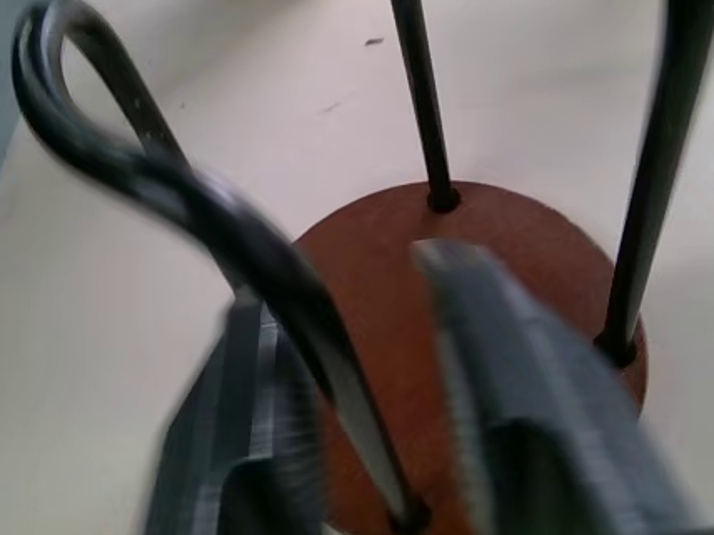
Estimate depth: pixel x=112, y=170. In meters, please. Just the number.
0.061
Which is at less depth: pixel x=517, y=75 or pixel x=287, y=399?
pixel x=287, y=399
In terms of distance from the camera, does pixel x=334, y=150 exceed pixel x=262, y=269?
yes
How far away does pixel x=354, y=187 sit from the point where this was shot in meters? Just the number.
0.215
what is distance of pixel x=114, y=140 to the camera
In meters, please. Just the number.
0.063
